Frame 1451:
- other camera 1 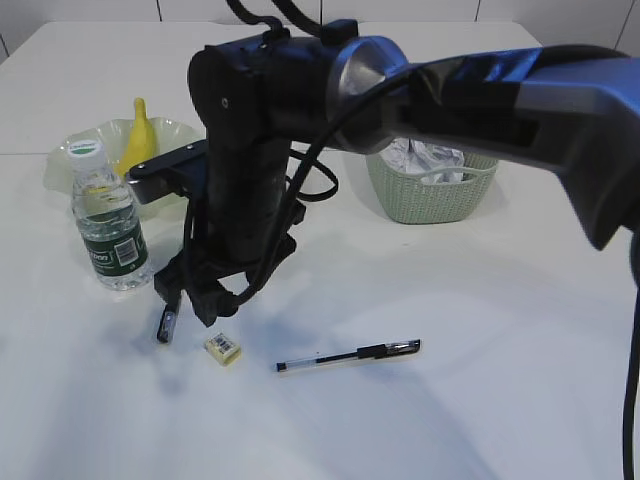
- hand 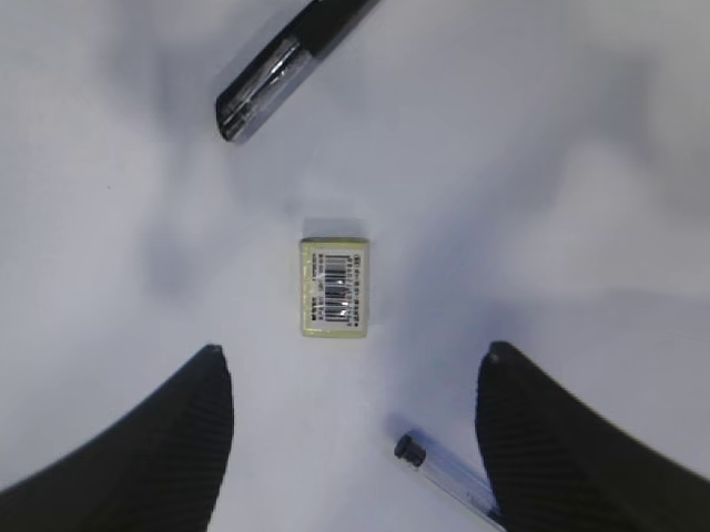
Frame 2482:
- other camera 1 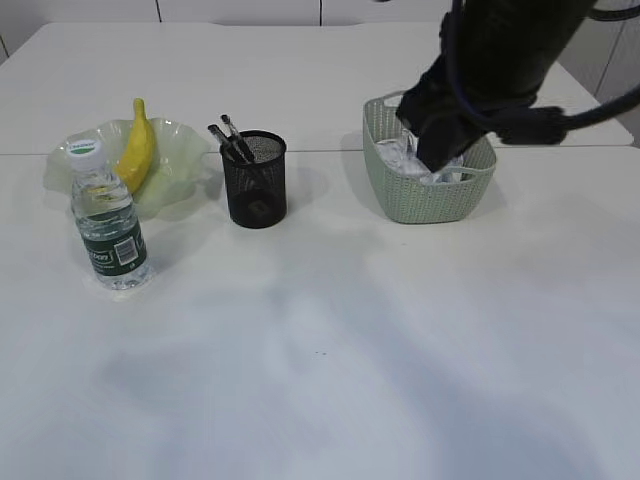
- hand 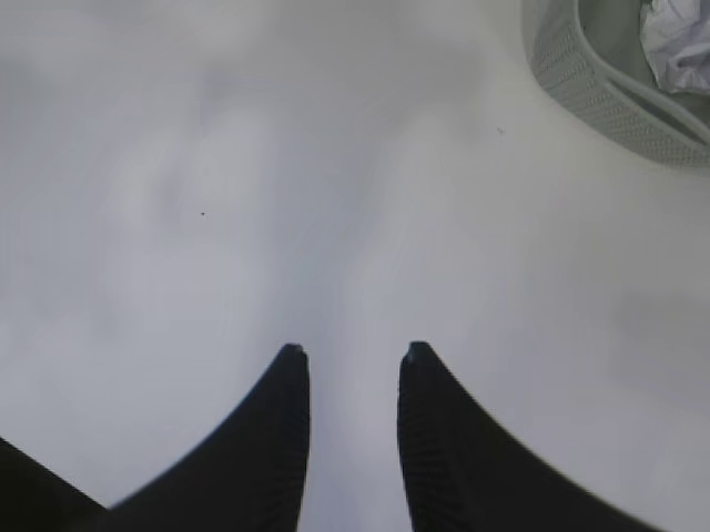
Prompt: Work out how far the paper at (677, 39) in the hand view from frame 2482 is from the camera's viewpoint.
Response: The paper at (677, 39) in the hand view from frame 2482 sits about 33.3cm away.

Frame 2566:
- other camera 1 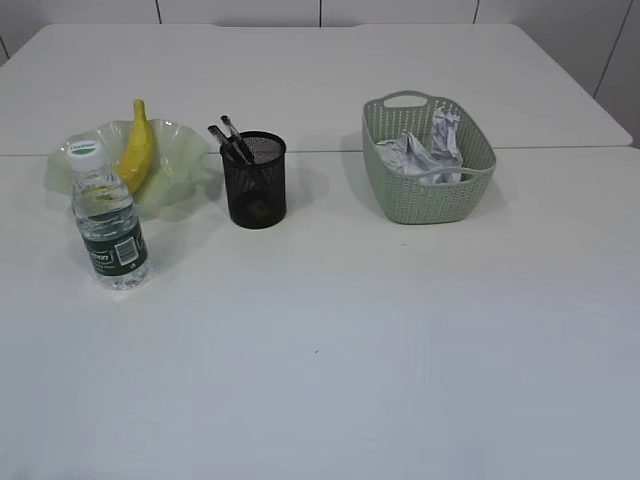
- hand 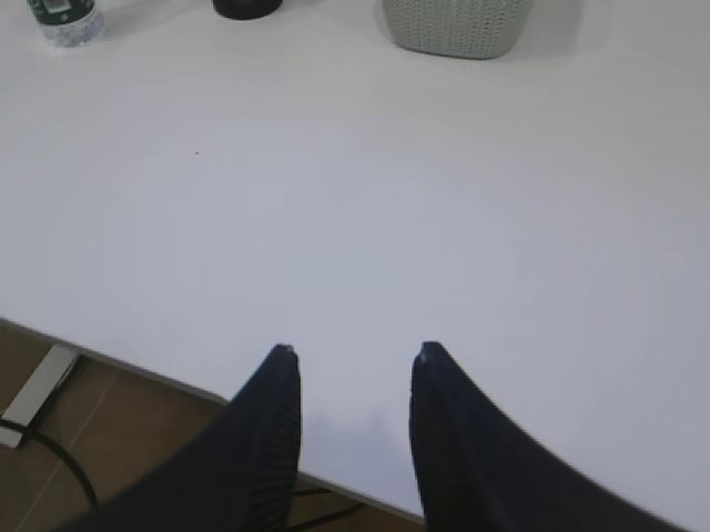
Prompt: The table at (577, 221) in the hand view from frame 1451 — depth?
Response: Close to 17.6cm.

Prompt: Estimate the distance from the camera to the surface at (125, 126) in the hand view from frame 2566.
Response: Looks like 49.9cm.

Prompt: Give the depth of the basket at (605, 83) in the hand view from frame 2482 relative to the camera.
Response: Approximately 27.1cm.

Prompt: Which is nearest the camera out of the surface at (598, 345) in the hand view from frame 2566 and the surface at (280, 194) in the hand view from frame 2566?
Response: Should be the surface at (598, 345) in the hand view from frame 2566.

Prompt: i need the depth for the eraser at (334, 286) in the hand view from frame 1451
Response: 17.4cm, roughly.

